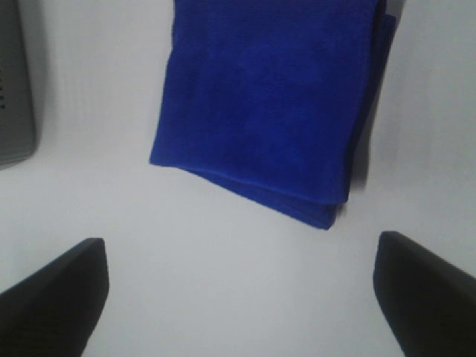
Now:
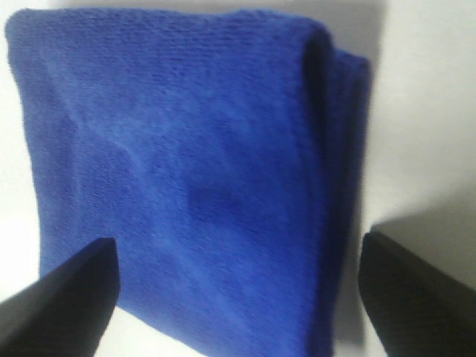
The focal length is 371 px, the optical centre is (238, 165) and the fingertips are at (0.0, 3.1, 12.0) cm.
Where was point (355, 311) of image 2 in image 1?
[364, 160]
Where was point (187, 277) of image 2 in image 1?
[268, 144]
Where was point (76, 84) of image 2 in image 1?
[226, 25]
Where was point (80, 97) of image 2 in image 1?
[225, 34]
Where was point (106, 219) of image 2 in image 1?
[216, 112]
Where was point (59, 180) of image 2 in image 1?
[185, 89]
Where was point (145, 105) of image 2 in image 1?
[275, 34]
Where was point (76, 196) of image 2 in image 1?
[196, 99]
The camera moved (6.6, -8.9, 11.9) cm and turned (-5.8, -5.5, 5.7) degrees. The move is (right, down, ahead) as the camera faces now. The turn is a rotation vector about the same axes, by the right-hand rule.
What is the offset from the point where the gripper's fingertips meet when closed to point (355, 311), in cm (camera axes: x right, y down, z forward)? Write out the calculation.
Same point in image 1: (364, 160)
Lens distortion: small
Corrected for the turn = (364, 160) rotated by (5.8, 5.5, -5.7) degrees = (403, 106)
Parallax in y = 106 − 311 = -205 px
Pixels from centre = 106 − 165 = -59 px
Depth = (focal length × move down − pixels from centre × move ahead) / parallax = (371 × (-8.9) − (-59) × 11.9) / (-205) = (-3301.9 − (-702.1)) / (-205) = -2599.8 / (-205) = 12.7 cm
Right of the camera = (x − centre x) × depth / focal length = (355 − 238) × 12.7 / 371 = 4.0 cm
Down from the camera = (y − centre y) × depth / focal length = (311 − 165) × 12.7 / 371 = 5.0 cm
Offset = (right, down, depth) − fingertips = (4.0, 5.0, 12.7) − (0.0, 3.1, 12.0) = (4.0, 1.9, 0.7) cm
Between the fingers? no
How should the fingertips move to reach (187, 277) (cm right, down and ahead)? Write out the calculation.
Same point in image 1: (268, 144)
Lens distortion: small
Corrected for the turn = (268, 144) rotated by (5.8, 5.5, -5.7) degrees = (301, 101)
Parallax in y = 101 − 277 = -176 px
Pixels from centre = 101 − 165 = -64 px
Depth = (focal length × move down − pixels from centre × move ahead) / parallax = (371 × (-8.9) − (-64) × 11.9) / (-176) = (-3301.9 − (-761.6)) / (-176) = -2540.3 / (-176) = 14.4 cm
Right of the camera = (x − centre x) × depth / focal length = (187 − 238) × 14.4 / 371 = -2.0 cm
Down from the camera = (y − centre y) × depth / focal length = (277 − 165) × 14.4 / 371 = 4.3 cm
Offset = (right, down, depth) − fingertips = (-2.0, 4.3, 14.4) − (0.0, 3.1, 12.0) = (-2.0, 1.2, 2.4) cm
Between the fingers? no
